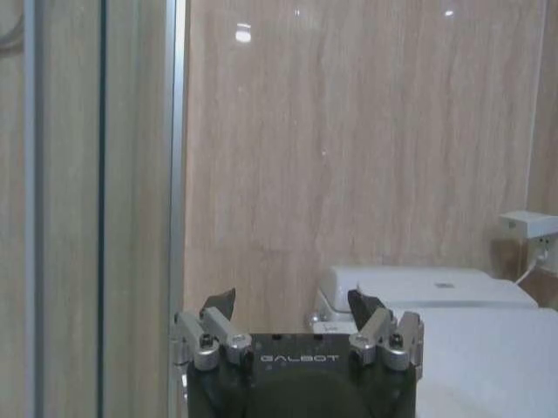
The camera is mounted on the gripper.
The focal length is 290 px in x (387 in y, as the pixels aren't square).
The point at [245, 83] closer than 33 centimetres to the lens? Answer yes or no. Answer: no
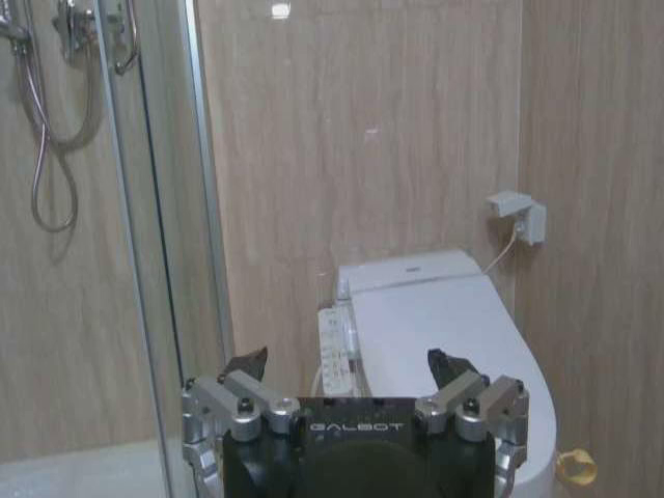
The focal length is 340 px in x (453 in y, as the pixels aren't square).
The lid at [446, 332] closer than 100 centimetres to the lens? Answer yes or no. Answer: yes
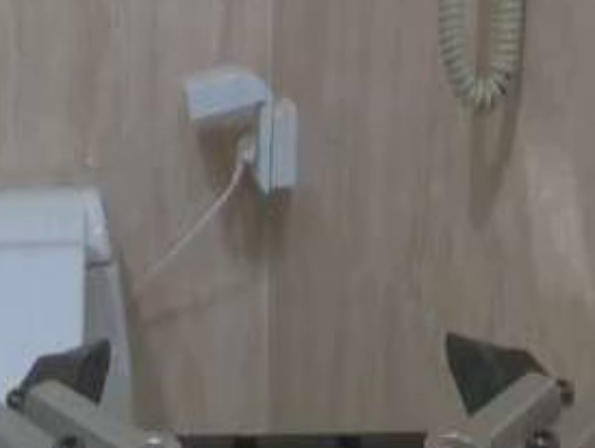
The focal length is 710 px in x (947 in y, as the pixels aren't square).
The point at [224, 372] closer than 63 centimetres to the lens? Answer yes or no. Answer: no
